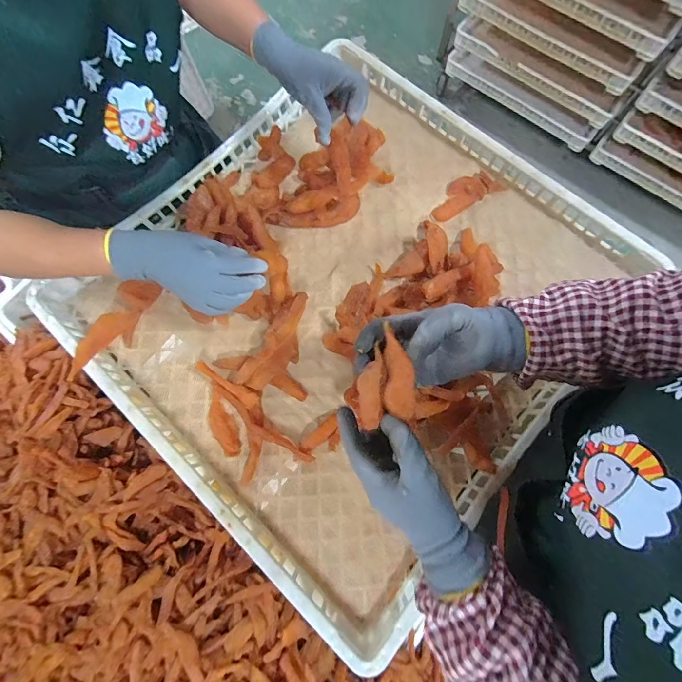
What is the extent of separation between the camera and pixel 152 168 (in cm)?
54.1

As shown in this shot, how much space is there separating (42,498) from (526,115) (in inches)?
72.33

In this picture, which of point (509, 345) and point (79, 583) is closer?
point (509, 345)

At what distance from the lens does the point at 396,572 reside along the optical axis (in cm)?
43.6

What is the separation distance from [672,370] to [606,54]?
1.115 metres

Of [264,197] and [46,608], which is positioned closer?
[264,197]

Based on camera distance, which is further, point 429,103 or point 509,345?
point 429,103

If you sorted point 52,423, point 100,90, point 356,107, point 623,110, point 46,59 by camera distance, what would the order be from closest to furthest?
point 46,59 < point 100,90 < point 356,107 < point 52,423 < point 623,110

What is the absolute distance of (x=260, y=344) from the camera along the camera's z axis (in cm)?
52.5

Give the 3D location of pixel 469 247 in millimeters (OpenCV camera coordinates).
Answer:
(201, -146, 527)

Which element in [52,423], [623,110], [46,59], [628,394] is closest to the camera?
[628,394]

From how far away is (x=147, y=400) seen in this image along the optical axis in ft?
1.650

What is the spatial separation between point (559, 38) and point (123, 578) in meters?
1.846

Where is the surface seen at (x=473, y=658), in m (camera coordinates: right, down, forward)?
(0.096, 0.228, 0.254)

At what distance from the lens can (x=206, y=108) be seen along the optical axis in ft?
4.548

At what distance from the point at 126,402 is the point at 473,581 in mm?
447

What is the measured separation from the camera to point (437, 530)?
0.971ft

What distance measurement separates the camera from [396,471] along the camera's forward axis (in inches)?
12.68

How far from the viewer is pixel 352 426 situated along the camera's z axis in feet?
1.147

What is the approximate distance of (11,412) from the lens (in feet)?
3.032

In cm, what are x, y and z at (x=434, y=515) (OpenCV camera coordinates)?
(8.0, 14.8, 29.8)

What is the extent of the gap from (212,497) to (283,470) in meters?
0.090

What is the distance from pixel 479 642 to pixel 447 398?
0.804 ft
